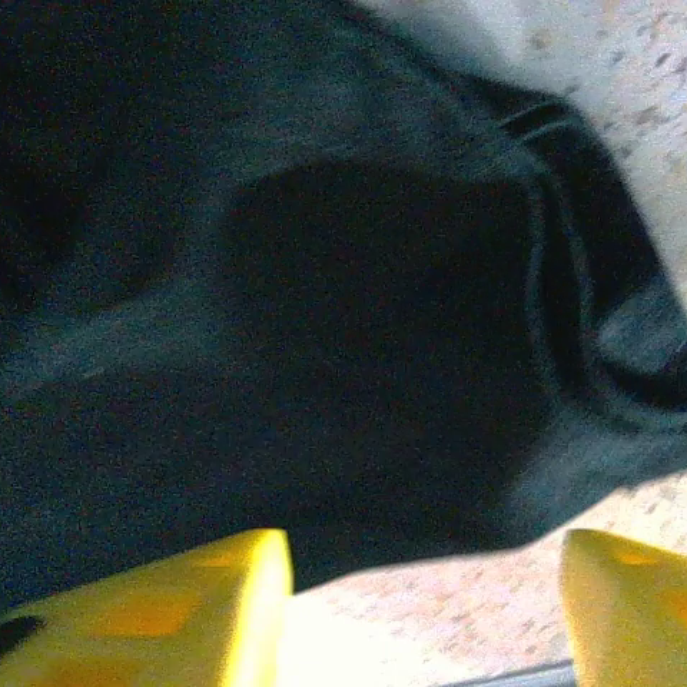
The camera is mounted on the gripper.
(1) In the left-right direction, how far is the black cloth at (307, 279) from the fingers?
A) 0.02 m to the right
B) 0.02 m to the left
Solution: B
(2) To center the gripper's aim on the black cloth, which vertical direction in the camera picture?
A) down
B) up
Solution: B
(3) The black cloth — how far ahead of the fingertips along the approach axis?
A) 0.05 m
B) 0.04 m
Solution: B
